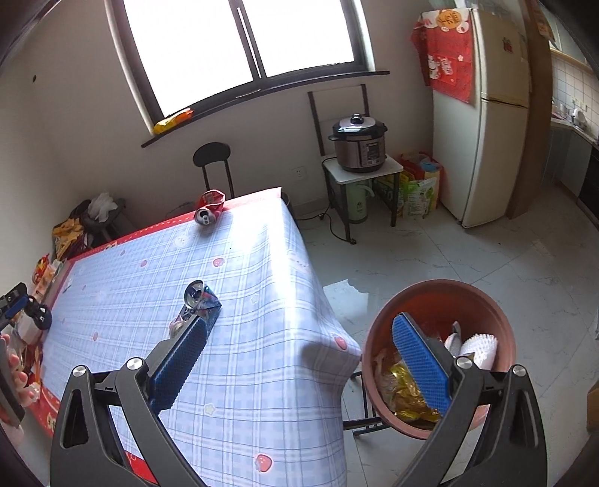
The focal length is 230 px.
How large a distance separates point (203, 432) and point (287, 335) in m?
0.195

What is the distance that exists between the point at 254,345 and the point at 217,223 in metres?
0.359

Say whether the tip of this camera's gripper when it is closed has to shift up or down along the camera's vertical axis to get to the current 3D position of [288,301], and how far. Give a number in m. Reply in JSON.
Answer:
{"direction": "down", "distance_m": 0.036}

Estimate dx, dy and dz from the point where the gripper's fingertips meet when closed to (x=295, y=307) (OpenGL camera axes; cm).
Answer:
(-0.4, -4.2, -17.8)

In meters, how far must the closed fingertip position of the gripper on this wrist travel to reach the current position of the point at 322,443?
0.188

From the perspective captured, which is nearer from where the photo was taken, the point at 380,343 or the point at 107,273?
the point at 380,343

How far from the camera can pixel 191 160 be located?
49.19 inches

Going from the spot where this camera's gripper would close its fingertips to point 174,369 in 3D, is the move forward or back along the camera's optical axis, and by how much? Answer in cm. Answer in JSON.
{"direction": "back", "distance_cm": 5.5}

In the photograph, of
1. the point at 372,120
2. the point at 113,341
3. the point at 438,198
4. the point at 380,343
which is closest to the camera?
the point at 380,343

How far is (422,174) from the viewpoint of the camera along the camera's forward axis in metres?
1.273

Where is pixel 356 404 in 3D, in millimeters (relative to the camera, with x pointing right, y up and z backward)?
(239, -637, -772)

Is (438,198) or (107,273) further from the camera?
(438,198)

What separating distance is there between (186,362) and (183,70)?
1578 mm

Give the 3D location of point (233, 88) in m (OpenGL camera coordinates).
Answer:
(-0.390, 0.975, -1.109)

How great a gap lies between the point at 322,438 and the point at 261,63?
61.95 inches

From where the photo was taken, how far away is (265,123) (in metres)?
1.201

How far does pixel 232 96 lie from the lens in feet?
3.739

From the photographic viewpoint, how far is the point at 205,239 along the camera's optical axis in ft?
1.728

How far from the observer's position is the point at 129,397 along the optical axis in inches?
1.81

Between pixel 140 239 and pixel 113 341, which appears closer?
pixel 113 341

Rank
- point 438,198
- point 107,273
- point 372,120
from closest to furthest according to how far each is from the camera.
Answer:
1. point 107,273
2. point 372,120
3. point 438,198

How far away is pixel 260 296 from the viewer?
0.351 metres

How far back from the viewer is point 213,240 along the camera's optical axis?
1.690 ft

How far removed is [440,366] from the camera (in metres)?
0.065

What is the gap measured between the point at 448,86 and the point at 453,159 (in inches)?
18.16

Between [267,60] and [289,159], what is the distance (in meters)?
0.689

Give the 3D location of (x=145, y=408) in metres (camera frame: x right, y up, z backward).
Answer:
(-0.044, -0.046, -0.044)
